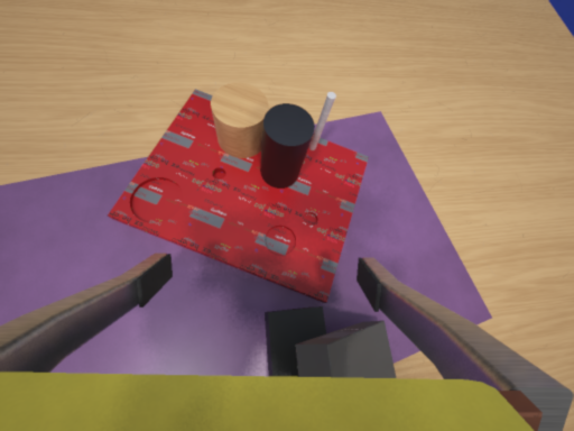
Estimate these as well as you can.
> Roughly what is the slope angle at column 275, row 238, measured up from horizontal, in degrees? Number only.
0
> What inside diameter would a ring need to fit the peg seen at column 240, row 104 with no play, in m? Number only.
0.045
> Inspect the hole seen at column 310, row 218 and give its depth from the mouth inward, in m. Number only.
0.004
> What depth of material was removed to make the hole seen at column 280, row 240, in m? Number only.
0.004
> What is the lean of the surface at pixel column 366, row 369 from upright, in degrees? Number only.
41
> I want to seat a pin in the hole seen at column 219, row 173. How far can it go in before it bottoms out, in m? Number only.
0.008
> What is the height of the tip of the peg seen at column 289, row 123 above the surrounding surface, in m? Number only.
0.065
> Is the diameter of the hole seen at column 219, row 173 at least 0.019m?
Nope
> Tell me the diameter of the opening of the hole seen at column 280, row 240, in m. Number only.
0.026
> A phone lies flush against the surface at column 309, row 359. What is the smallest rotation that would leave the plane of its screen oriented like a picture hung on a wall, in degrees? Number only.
49
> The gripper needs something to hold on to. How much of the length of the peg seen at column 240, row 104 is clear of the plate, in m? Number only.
0.043
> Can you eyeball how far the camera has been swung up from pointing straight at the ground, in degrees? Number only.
22
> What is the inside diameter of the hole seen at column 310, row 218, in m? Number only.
0.013
